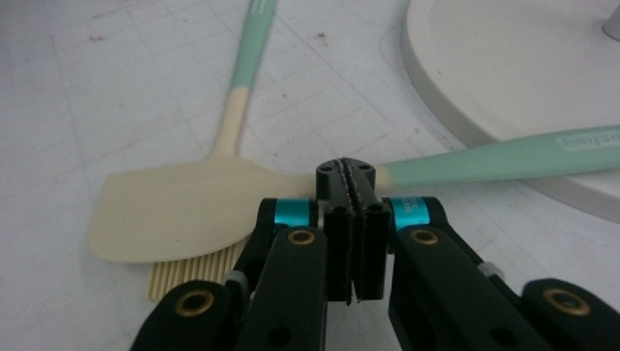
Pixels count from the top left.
the surface at (239, 35) z-depth (metres) ... 0.187
the surface at (306, 54) z-depth (metres) ... 0.173
the surface at (334, 53) z-depth (metres) ... 0.173
the surface at (25, 204) z-depth (metres) ... 0.128
the surface at (361, 129) z-depth (metres) ... 0.142
the surface at (385, 41) z-depth (metres) ... 0.178
the surface at (268, 221) observed depth (metres) ... 0.080
distance the surface at (361, 129) to the surface at (25, 204) (metres) ... 0.143
